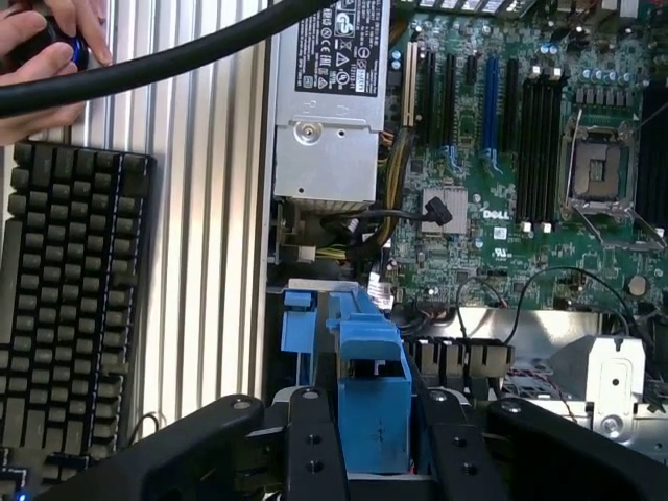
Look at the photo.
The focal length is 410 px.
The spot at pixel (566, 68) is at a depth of 40.4 cm.
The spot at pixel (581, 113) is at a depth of 40.8 cm.
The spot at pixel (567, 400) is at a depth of 33.9 cm.
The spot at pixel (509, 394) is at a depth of 34.6 cm.
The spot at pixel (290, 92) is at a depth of 25.0 cm.
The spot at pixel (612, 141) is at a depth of 41.1 cm.
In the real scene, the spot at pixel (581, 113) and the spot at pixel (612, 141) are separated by 4.3 cm, point to point.
